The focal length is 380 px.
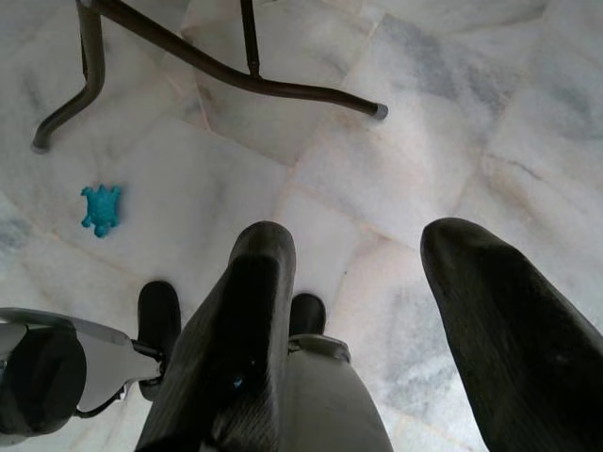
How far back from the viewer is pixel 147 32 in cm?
41.7

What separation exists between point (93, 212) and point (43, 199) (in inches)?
4.23

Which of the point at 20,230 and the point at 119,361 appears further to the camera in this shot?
the point at 20,230

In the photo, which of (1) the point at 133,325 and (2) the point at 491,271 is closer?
(2) the point at 491,271

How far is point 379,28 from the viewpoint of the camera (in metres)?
0.685

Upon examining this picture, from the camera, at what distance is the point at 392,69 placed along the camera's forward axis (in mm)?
675

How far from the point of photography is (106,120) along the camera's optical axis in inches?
26.86

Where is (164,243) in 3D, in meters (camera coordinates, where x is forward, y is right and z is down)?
(0.651, -0.237, 0.036)

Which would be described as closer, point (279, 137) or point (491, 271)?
point (491, 271)

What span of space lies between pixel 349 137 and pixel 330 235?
17.4cm

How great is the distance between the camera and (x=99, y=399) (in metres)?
0.380

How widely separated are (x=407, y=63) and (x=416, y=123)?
112 mm

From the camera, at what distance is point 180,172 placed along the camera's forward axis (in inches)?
26.18

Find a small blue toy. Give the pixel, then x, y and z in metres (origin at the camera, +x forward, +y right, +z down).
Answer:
(101, 208), at (0.648, -0.345, -0.024)

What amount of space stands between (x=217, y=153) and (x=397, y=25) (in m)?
0.397

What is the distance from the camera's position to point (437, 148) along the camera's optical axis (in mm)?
655

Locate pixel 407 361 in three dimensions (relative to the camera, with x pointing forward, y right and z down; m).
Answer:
(0.616, 0.169, 0.224)

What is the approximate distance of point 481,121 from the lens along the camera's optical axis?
2.160 ft
